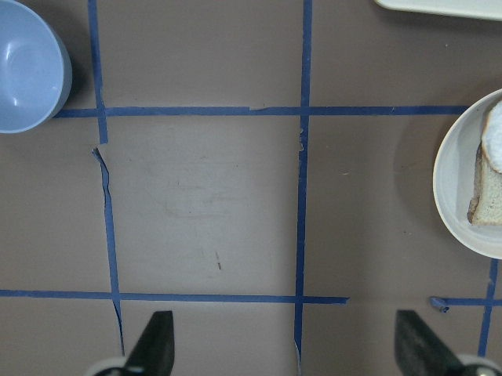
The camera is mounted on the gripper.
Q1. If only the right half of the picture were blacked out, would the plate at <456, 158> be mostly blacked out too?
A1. yes

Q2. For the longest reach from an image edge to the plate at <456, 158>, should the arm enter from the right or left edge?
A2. left

